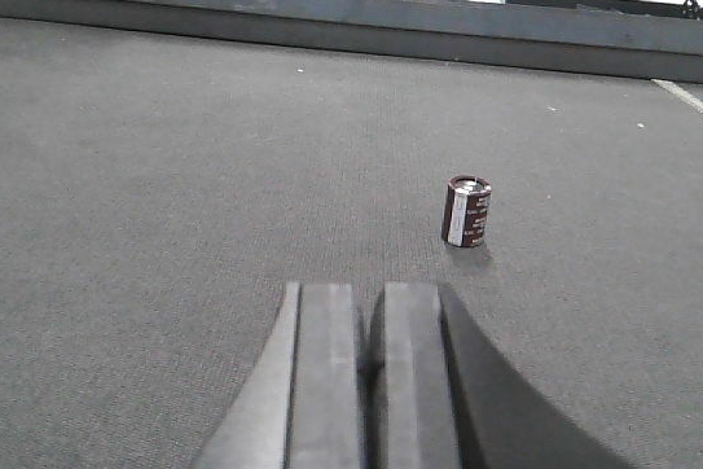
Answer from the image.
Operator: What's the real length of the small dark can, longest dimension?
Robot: ~4.8 cm
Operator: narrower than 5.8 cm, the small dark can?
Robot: yep
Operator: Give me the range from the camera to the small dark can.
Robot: ~43.2 cm
